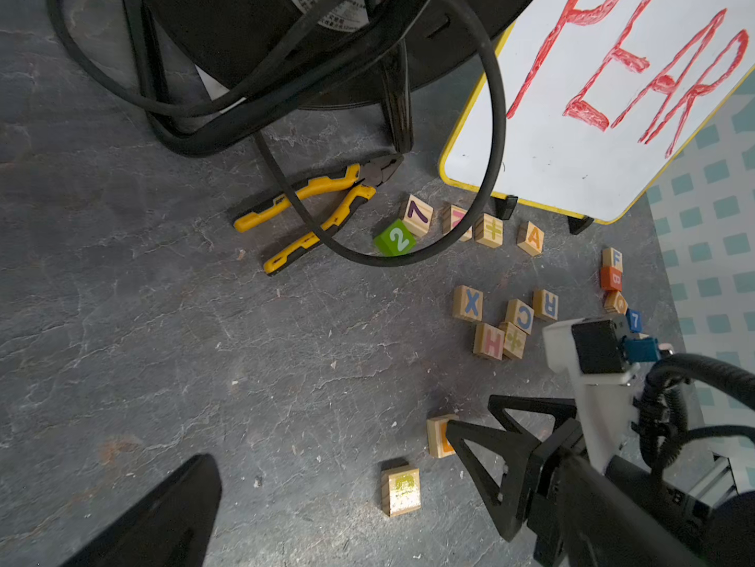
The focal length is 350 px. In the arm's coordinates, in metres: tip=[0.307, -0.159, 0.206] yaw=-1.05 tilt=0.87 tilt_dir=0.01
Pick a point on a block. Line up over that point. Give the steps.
Block: pixel (532, 239)
Spot straight below the gripper: (256, 415)
Error right in the picture ≈ 0.309 m
Error up in the picture ≈ 0.180 m
Picture right, in the arm's axes = (cos(yaw), sin(yaw)) = (cos(-1.05), sin(-1.05)) = (0.498, -0.867)
Picture up, in the arm's axes = (-sin(yaw), cos(yaw)) = (0.867, 0.498)
Move = error right × picture right + error up × picture up = 0.309 × (0.498, -0.867) + 0.180 × (0.867, 0.498) = (0.310, -0.178) m
New position = tip + move = (0.307, -0.159) + (0.310, -0.178) = (0.617, -0.337) m
Length of the move = √(0.310² + (-0.178)²) = 0.357 m
Lined up to begin with (within 0.02 m)? 0.357 ≥ 0.02, so no
